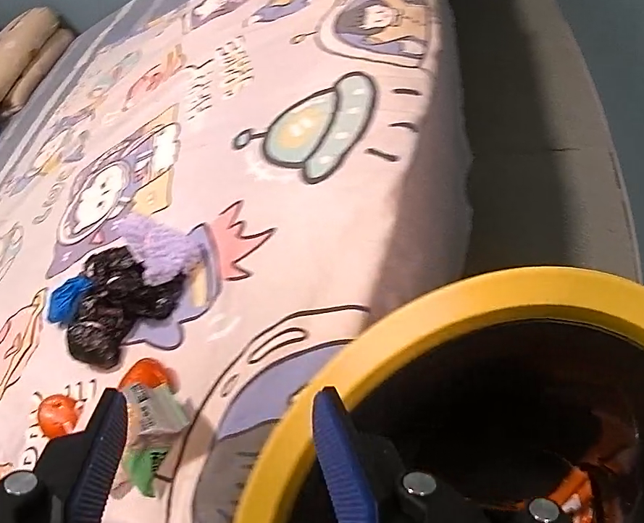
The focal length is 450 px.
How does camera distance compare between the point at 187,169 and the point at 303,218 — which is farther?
the point at 187,169

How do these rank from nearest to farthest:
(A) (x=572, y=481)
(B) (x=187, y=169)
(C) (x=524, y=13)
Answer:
1. (A) (x=572, y=481)
2. (B) (x=187, y=169)
3. (C) (x=524, y=13)

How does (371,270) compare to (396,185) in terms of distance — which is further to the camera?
(396,185)

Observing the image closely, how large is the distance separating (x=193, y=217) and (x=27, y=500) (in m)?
0.430

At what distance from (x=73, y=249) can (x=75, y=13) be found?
185.9 cm

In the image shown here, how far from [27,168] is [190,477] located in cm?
98.4

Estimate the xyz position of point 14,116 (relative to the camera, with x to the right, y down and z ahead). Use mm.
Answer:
(-1261, -651, 1489)

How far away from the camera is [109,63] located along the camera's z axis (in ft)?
3.503

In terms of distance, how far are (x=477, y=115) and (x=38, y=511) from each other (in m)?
1.139

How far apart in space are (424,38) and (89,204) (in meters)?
0.549

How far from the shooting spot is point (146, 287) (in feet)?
1.338

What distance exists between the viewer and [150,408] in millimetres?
297

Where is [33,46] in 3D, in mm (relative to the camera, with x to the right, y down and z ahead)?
(-1250, -1026, 1552)

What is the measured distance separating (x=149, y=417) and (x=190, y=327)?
0.107 meters

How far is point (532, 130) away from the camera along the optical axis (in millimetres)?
932

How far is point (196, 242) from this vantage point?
0.436 m

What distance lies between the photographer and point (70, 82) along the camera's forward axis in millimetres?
1212

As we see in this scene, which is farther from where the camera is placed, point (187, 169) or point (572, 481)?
point (187, 169)

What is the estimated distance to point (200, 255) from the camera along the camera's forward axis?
1.387ft

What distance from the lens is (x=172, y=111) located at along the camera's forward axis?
2.113ft

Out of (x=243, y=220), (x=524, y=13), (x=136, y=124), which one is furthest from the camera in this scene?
(x=524, y=13)

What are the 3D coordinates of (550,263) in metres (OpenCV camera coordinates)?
(0.436, -0.002, 0.761)

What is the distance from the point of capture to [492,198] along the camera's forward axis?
0.891 metres
